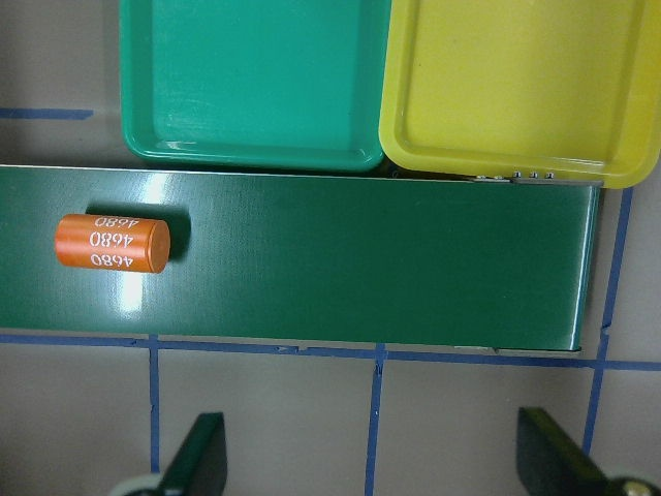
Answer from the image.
Side to side, the width of the plain orange cylinder is about 4.5 cm.
The depth at the plain orange cylinder is 39.9 cm.
